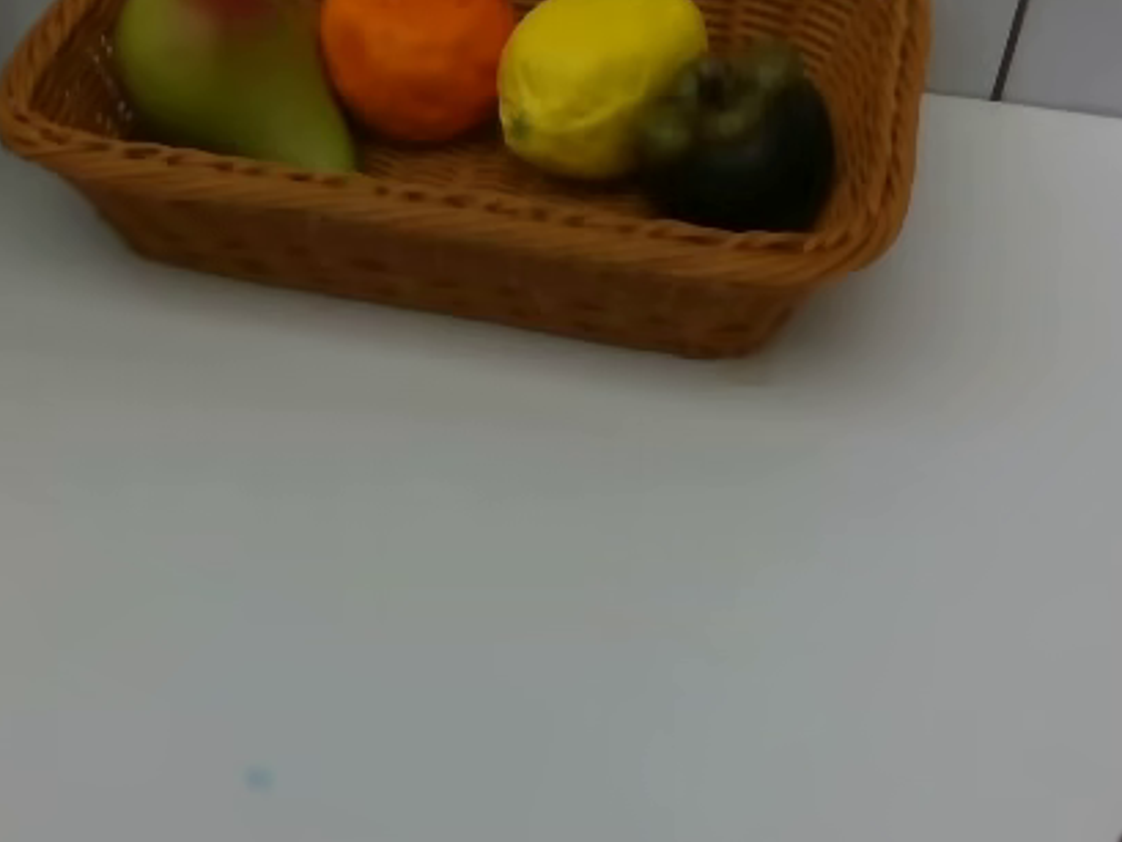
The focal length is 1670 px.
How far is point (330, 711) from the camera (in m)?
0.46
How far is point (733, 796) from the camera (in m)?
0.44
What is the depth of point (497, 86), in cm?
60.2
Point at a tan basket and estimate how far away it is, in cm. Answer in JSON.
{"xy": [454, 229], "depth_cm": 50.2}
